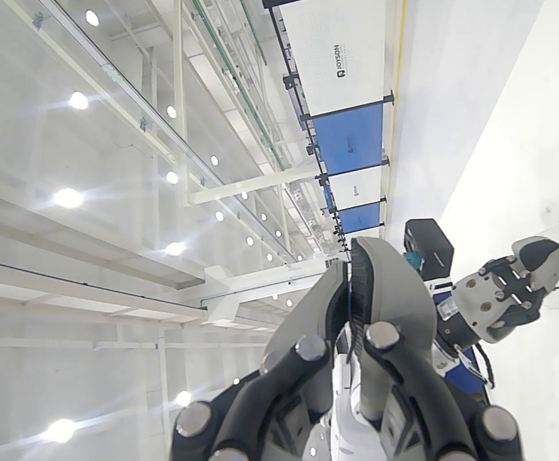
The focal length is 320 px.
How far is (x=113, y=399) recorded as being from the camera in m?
4.17

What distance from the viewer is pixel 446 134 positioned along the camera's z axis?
7.891ft

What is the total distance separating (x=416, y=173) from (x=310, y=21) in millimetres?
1887

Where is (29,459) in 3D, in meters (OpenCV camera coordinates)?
(-2.631, 2.360, 3.277)

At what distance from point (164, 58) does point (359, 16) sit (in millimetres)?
4232

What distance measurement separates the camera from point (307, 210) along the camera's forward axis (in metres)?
7.06

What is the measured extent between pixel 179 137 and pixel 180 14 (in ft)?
6.34

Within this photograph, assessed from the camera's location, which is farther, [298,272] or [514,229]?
[298,272]

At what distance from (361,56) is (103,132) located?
3837mm

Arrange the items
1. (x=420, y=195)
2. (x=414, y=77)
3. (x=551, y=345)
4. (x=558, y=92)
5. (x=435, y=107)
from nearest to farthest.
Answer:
1. (x=558, y=92)
2. (x=551, y=345)
3. (x=435, y=107)
4. (x=414, y=77)
5. (x=420, y=195)

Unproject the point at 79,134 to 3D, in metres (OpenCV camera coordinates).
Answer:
(-2.698, -1.304, 4.840)

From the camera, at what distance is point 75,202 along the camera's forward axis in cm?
459.5

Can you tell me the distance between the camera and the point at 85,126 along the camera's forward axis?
16.166 ft

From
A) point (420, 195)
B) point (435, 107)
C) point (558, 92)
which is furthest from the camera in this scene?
point (420, 195)

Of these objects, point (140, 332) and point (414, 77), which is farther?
point (140, 332)

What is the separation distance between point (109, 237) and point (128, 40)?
3.25 meters

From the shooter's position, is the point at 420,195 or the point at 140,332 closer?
the point at 420,195

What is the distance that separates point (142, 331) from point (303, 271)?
2.99 metres

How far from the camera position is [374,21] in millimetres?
3010

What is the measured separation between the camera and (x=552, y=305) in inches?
14.21

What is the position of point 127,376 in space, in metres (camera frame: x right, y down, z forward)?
(-2.028, 1.974, 4.390)

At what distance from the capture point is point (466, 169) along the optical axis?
1.873 feet

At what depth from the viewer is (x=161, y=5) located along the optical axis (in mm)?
5705
